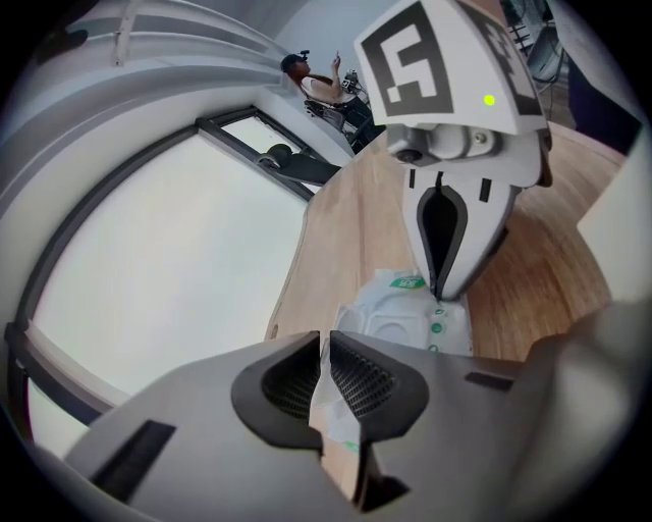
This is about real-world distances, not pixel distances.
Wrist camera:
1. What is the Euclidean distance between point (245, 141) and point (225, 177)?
19.7 inches
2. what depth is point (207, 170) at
30.1 inches
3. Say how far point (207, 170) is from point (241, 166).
10.7 inches
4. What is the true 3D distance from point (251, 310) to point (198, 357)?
12.8 inches
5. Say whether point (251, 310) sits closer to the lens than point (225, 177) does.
Yes
